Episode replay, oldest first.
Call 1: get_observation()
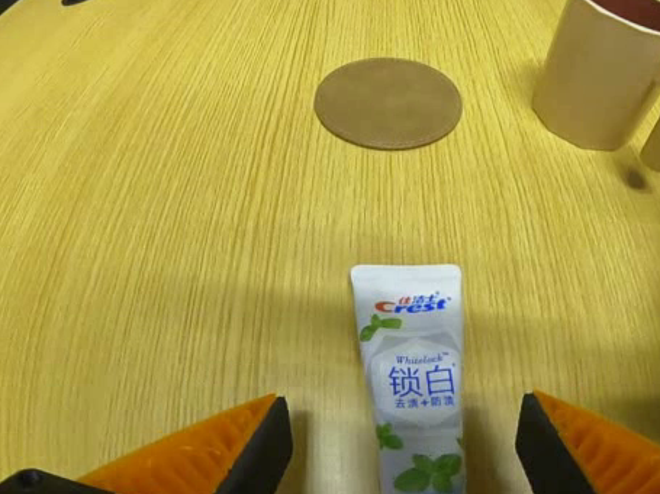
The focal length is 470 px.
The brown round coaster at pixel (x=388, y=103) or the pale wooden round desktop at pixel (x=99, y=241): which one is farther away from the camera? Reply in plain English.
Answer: Farther: the brown round coaster
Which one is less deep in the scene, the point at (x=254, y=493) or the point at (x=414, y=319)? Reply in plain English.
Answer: It looks like the point at (x=254, y=493) is nearer.
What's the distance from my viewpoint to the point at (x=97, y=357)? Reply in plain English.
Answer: I'd say 17.0 centimeters.
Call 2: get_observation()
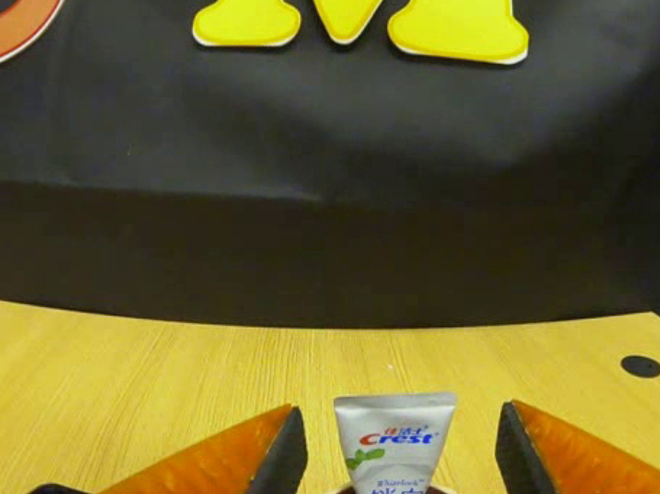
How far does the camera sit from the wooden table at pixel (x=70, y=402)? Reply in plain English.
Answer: Somewhere near 30.7 centimeters.
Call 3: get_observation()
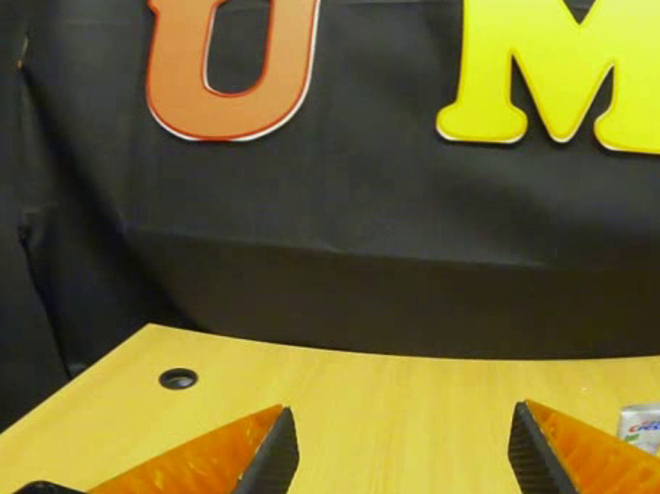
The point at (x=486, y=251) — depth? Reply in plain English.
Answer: It's roughly 52.5 centimeters from the lens.
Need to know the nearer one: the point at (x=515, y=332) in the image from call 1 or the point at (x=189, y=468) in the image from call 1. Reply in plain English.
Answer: The point at (x=189, y=468) in the image from call 1.
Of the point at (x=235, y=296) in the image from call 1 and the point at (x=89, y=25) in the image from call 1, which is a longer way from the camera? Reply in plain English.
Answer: The point at (x=89, y=25) in the image from call 1 is the more distant one.
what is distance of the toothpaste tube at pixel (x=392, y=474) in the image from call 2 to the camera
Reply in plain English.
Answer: I'd say 15.5 centimeters.
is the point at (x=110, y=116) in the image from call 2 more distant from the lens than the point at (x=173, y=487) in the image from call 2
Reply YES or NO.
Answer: YES.
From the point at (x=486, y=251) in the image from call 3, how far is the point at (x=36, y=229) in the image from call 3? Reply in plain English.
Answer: roughly 63.8 centimeters
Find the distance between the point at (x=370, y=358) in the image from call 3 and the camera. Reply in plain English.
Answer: Its depth is about 56.5 centimeters.
